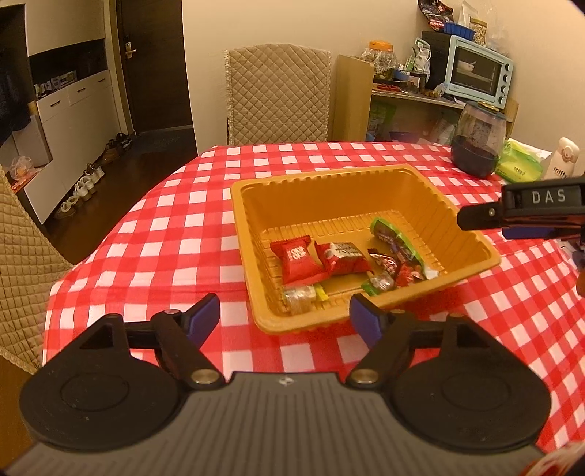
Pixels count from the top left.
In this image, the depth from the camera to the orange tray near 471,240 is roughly 27 cm.
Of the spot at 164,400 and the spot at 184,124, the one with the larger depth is the spot at 184,124.
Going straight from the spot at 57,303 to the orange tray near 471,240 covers 54 cm.
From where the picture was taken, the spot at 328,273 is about 28 cm away.
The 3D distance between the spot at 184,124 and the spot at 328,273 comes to 301 cm.
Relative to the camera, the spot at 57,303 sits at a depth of 26 cm.
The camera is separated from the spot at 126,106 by 244 cm.
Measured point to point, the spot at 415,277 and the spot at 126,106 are 325 cm apart.
